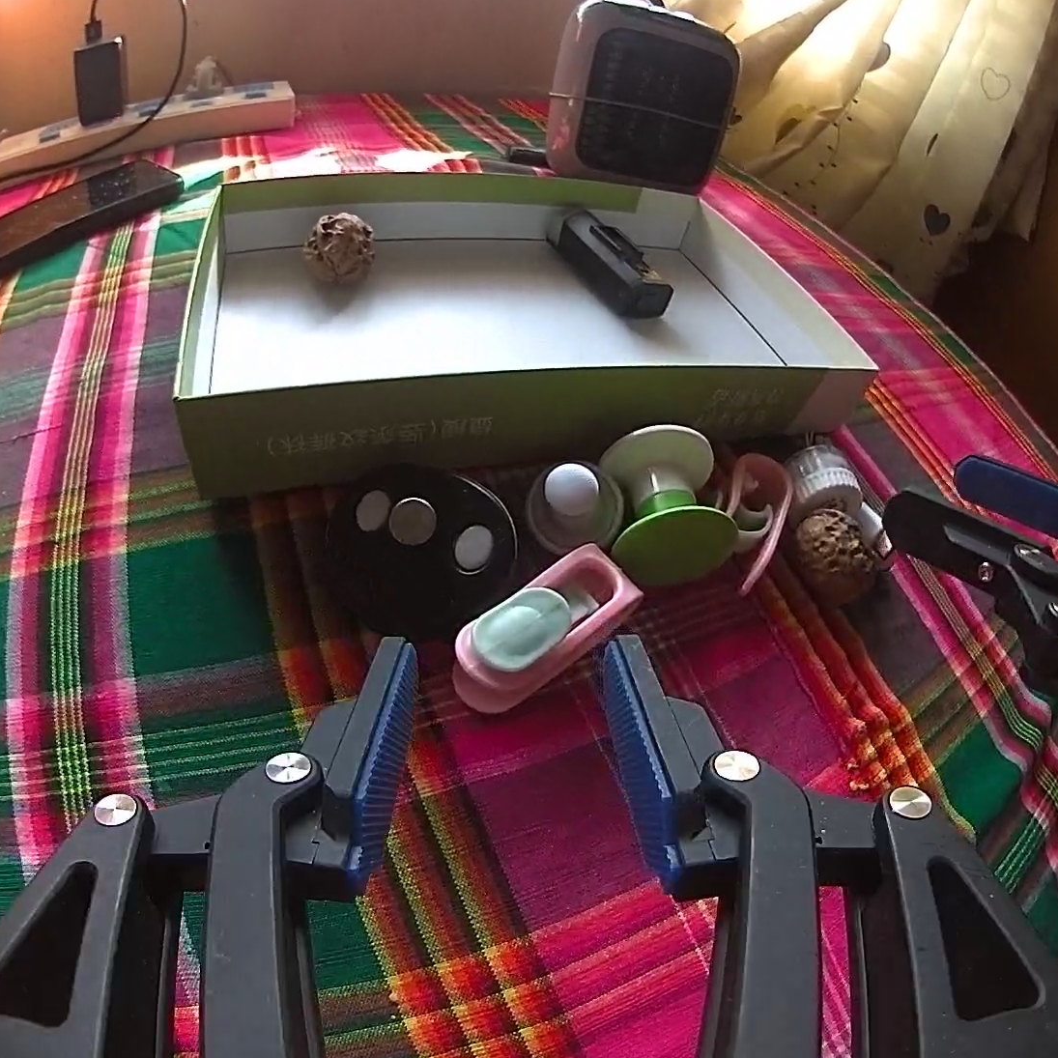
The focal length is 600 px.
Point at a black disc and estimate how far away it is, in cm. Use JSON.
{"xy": [421, 549], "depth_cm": 13.2}
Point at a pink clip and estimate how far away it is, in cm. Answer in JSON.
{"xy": [757, 501], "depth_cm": 17.0}
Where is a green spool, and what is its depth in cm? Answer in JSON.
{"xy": [668, 510], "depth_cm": 14.0}
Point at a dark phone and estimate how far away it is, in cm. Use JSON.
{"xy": [55, 227], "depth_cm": 21.1}
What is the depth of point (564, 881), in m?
0.106
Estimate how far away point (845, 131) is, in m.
0.590
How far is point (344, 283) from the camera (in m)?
0.220
